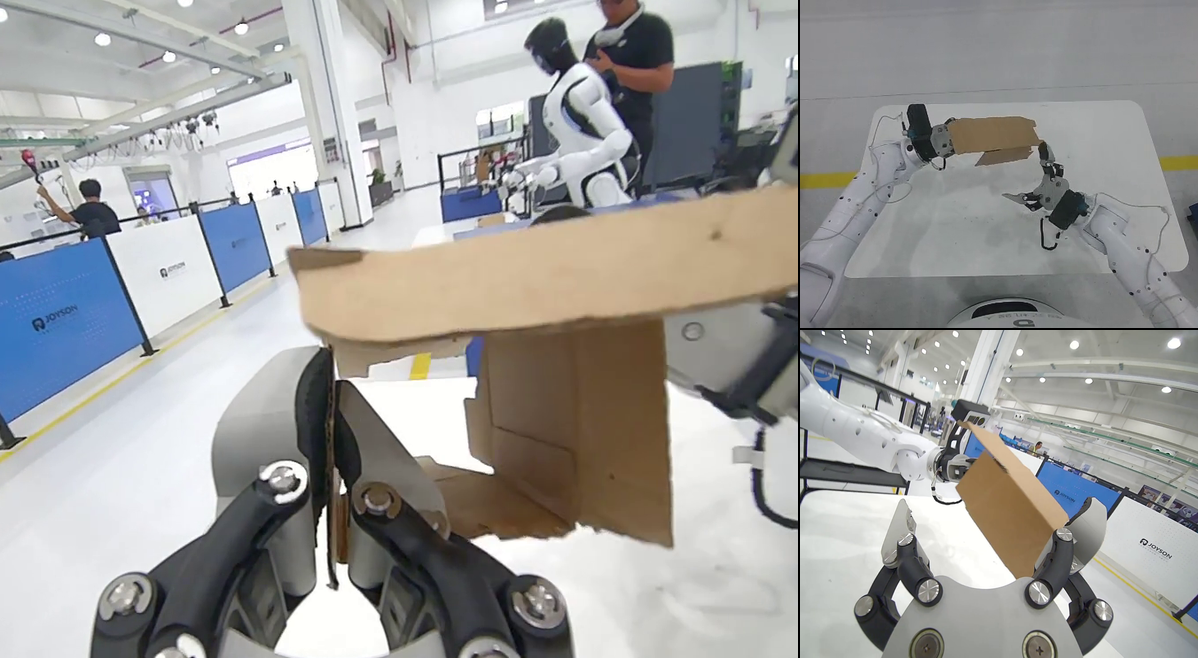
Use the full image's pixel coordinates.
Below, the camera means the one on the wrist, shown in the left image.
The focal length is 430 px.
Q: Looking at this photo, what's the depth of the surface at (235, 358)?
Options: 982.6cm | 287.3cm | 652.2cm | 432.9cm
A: 287.3cm
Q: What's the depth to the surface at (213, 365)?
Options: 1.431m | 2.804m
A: 2.804m
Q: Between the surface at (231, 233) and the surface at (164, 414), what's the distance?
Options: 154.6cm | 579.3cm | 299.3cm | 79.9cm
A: 299.3cm
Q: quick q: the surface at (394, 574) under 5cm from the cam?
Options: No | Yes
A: No
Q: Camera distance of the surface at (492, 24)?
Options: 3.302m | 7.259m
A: 7.259m
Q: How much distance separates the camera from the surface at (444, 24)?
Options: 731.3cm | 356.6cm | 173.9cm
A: 731.3cm
